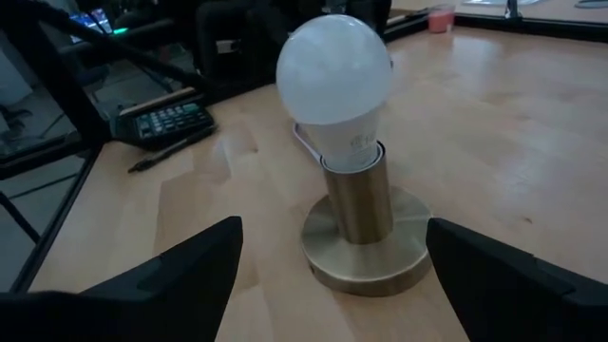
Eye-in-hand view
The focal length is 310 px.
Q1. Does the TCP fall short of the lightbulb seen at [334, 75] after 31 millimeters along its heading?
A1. yes

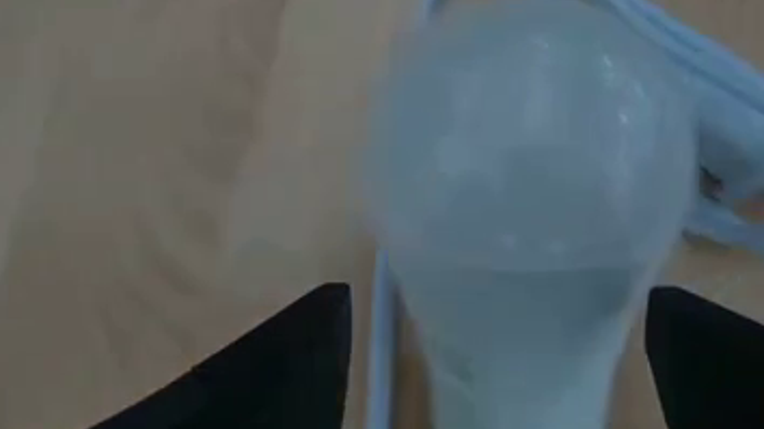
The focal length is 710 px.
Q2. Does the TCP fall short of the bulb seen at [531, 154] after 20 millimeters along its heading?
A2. no

